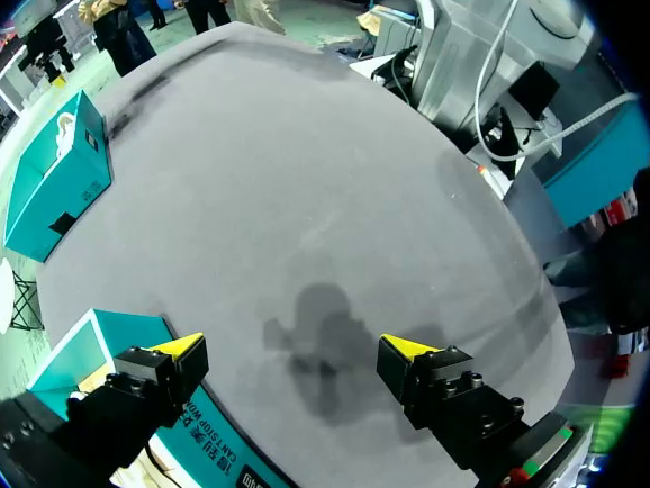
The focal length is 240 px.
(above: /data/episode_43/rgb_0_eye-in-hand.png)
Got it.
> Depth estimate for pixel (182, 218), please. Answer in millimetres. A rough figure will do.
approx. 325 mm
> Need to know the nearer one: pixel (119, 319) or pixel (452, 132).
pixel (119, 319)
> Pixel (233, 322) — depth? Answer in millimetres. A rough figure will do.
approx. 287 mm
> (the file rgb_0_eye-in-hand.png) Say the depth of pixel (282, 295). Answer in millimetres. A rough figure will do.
approx. 305 mm
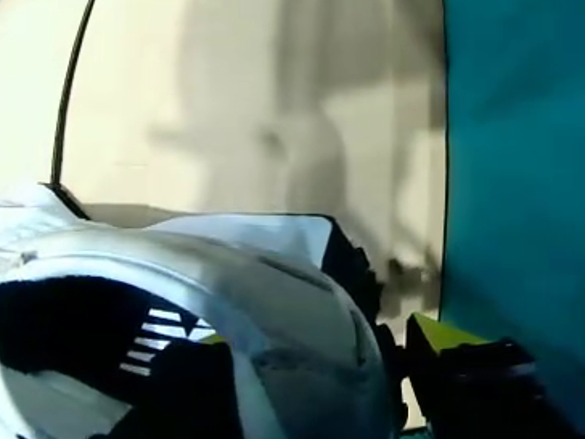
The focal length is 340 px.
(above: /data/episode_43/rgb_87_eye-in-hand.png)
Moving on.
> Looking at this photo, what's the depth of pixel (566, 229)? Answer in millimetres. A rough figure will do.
approx. 70 mm
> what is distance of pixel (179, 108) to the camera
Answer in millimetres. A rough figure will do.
approx. 157 mm
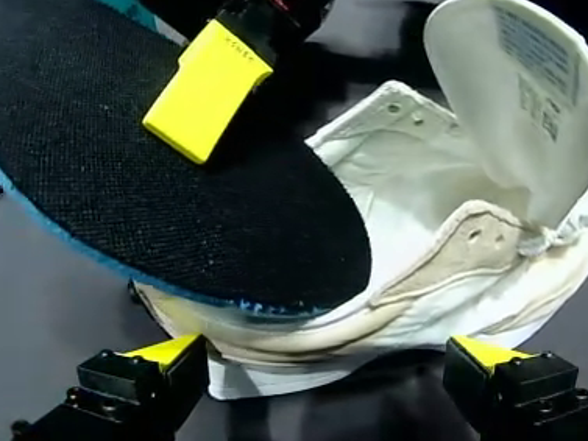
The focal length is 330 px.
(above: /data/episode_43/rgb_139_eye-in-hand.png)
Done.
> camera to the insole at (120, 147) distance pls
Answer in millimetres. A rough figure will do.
approx. 70 mm
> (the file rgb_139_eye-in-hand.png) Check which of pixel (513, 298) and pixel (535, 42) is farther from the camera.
pixel (513, 298)
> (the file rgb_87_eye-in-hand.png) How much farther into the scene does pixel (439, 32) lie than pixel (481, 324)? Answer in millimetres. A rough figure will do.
approx. 32 mm
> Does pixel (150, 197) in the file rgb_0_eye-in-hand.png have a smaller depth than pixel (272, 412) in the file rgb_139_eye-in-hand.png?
no
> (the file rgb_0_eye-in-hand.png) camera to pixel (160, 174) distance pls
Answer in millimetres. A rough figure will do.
approx. 347 mm
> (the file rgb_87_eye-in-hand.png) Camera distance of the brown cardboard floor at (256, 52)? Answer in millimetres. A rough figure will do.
approx. 153 mm
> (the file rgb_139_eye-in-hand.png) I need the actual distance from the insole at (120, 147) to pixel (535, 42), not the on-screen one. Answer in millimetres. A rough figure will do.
approx. 111 mm
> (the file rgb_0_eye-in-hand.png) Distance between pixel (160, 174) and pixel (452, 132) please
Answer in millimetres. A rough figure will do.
approx. 914 mm
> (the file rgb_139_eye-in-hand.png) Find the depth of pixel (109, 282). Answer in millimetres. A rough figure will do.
approx. 212 mm
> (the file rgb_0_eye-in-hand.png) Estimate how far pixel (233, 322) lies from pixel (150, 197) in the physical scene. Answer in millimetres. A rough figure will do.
approx. 269 mm
